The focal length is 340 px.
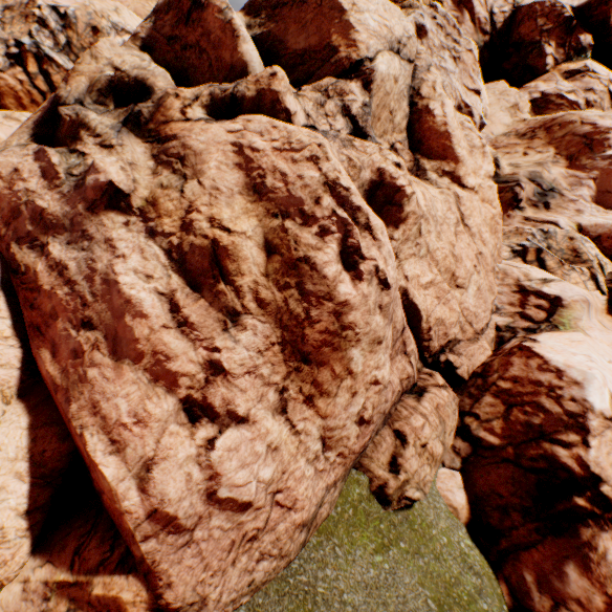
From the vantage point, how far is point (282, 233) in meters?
5.20

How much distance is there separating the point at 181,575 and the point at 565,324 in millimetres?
10214

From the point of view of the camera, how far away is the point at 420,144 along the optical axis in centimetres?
927

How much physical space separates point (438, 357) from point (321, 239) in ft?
15.6

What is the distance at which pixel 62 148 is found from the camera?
20.3 ft

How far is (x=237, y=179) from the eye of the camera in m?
5.63

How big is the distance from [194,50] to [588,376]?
10849mm

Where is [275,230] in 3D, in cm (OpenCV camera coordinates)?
(-49, -120, 525)

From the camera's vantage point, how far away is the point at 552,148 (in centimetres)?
1523

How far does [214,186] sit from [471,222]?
7.24 m

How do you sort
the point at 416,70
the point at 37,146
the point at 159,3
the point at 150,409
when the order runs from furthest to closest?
the point at 416,70, the point at 159,3, the point at 37,146, the point at 150,409

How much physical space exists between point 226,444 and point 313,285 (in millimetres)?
2549

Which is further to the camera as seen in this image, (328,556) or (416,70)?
(416,70)

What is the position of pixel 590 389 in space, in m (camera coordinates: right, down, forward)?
(5.38, 1.58, 6.49)

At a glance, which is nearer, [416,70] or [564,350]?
[564,350]

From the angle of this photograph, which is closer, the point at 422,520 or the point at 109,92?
the point at 422,520

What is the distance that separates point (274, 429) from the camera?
4.95 metres

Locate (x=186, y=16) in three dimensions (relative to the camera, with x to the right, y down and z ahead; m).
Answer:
(-2.69, -6.49, 7.40)

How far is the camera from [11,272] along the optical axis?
19.4 feet

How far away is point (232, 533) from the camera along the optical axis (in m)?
4.89

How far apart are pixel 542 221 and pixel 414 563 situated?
12781 millimetres

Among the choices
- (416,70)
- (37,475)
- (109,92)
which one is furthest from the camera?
(416,70)

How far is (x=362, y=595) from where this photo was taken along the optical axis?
5.22m
